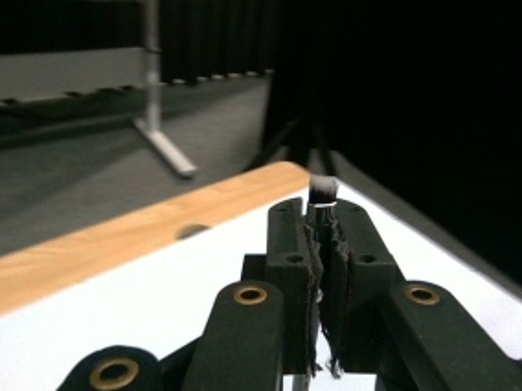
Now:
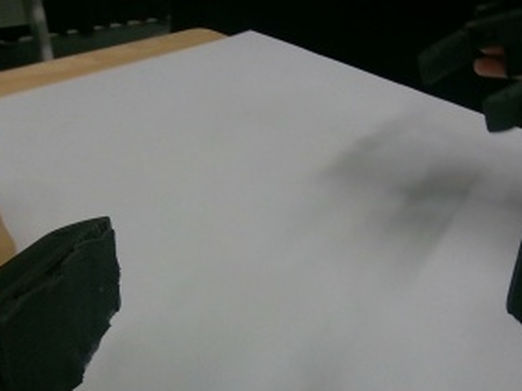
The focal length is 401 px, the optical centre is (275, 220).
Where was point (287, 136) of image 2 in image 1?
hidden
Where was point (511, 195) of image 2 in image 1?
out of view
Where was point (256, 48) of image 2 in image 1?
hidden
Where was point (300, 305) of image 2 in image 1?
out of view
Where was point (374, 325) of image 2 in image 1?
out of view
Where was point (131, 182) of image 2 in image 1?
out of view
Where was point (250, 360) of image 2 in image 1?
out of view
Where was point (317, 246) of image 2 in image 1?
out of view
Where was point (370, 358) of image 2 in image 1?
out of view
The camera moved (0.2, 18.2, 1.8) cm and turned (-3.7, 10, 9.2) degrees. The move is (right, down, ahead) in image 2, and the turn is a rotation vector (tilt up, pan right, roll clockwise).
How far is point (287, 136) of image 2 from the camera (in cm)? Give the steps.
Same point in image 1: hidden, so can't triangulate
Depth by eye ≈ 39.0 cm
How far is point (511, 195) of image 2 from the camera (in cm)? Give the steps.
Same point in image 1: out of view, so can't triangulate
Depth by eye ≈ 37.6 cm
